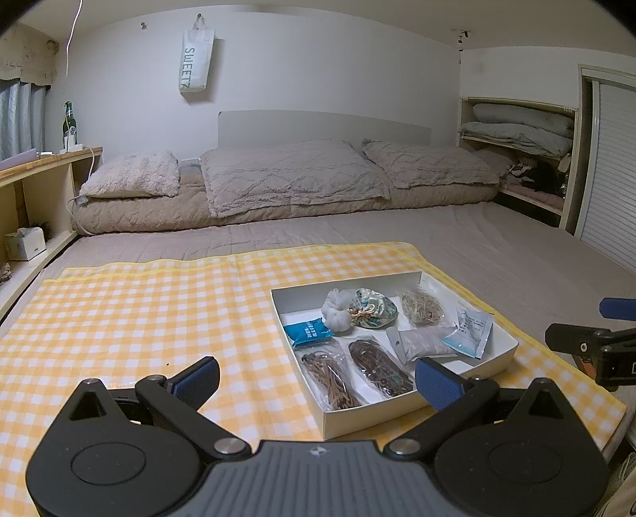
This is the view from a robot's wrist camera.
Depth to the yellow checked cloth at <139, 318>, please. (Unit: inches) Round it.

19 inches.

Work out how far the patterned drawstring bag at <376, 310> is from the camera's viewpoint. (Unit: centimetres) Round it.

47 centimetres.

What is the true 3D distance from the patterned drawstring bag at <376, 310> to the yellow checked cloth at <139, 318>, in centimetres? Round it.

42 centimetres.

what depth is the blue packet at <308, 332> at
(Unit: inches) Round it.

17 inches.

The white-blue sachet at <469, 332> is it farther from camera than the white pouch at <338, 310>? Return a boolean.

False

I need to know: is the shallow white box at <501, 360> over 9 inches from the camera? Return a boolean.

True

